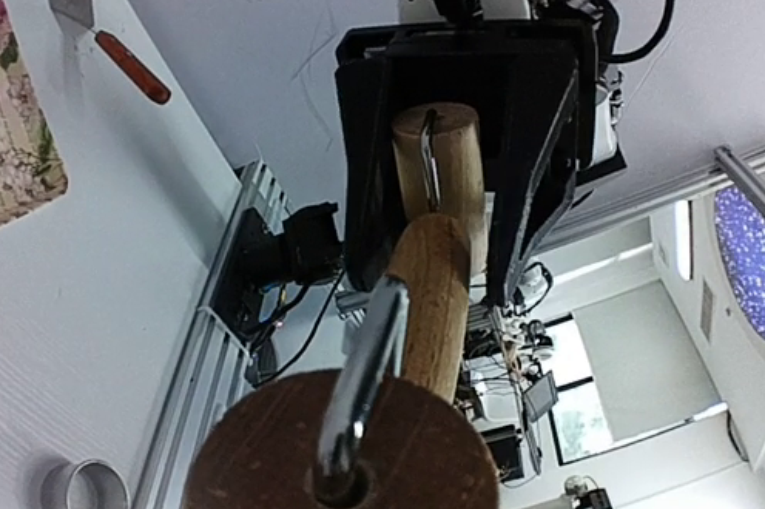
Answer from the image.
If I rotate the picture 90 degrees clockwise, is the gripper below or above the handle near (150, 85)? Answer: below
If I flick the handle sideways toward whichever left-or-right border of the image is farthest, does it go left or right? Answer: right
